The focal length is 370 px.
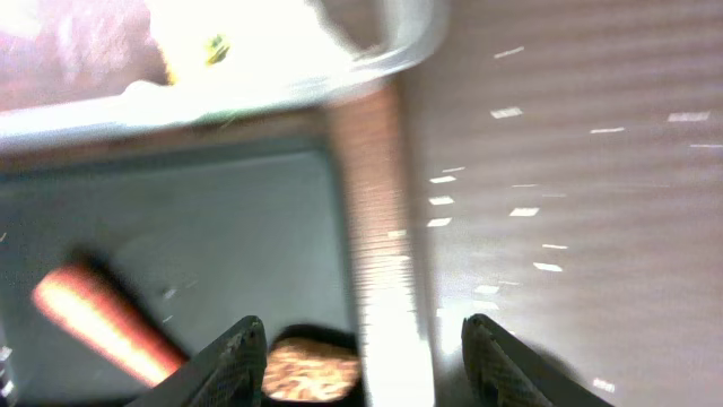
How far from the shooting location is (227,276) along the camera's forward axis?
25.0 centimetres

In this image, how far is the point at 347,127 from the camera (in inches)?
9.46

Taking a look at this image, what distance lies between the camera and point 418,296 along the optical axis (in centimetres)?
25.0

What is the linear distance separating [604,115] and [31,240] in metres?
0.394

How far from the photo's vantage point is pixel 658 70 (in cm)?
23.3

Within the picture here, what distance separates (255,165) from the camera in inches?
9.53

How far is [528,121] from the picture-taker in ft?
0.778

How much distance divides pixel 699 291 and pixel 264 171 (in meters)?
0.305

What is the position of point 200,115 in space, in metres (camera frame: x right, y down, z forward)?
(-0.107, -0.057, 0.239)

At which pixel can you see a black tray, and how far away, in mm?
(170,226), 247 mm

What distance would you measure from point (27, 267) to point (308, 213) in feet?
0.655

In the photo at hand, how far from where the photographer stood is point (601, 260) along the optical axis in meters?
0.246

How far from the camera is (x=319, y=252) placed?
0.812 ft

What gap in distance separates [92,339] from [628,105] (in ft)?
1.262

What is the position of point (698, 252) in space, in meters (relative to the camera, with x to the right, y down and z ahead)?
(0.225, 0.033, 0.244)
